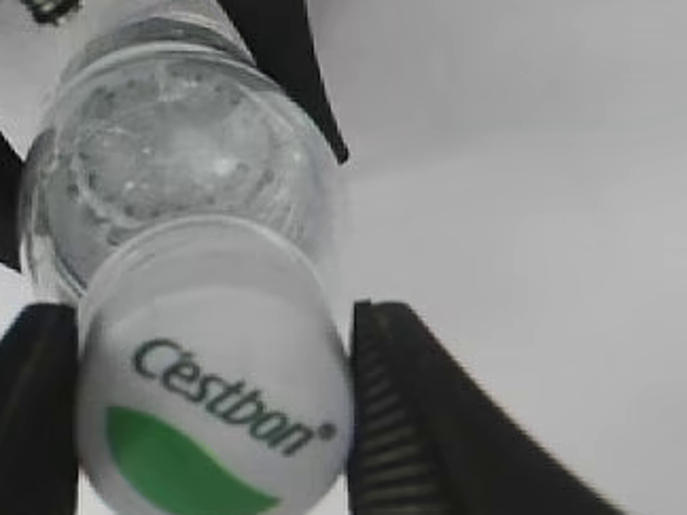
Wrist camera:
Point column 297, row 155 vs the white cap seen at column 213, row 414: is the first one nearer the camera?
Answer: No.
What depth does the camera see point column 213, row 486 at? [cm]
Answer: 11.3
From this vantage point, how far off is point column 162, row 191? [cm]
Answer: 15.6
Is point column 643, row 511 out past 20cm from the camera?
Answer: Yes.
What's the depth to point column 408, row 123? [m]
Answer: 0.292
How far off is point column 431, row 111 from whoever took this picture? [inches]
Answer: 11.5
